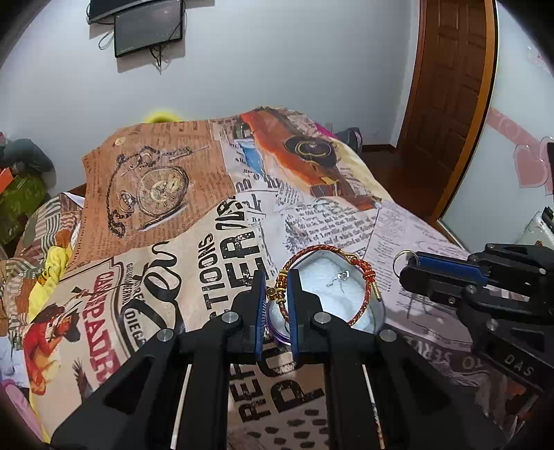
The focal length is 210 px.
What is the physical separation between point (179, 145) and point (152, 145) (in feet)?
0.24

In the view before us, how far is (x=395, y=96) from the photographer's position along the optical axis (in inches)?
58.89

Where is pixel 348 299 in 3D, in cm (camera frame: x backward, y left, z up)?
(-17.4, -6.3, -6.8)

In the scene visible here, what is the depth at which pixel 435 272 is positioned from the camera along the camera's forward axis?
9.6cm

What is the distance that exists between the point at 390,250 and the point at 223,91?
126.7 centimetres

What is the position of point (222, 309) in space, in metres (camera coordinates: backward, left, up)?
(-0.185, 0.052, -0.081)

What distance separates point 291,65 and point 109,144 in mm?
1184

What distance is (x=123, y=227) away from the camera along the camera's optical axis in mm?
347

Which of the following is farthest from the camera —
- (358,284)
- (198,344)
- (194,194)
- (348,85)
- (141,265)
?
(348,85)

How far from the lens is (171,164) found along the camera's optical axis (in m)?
0.44

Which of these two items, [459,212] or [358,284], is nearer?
[358,284]

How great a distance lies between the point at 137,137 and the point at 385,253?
59.6cm

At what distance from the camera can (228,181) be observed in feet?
1.31

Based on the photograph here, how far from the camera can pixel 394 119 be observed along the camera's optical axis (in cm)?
168.7

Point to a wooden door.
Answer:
[450,86]

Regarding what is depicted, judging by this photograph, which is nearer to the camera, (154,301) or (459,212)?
(154,301)

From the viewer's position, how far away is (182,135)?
535 millimetres

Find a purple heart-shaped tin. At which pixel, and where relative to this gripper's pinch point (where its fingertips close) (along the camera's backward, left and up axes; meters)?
(375, 313), offset (-0.040, -0.091, -0.049)

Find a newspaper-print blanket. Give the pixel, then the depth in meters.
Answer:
(221, 249), 0.220 meters

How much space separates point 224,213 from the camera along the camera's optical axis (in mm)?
330
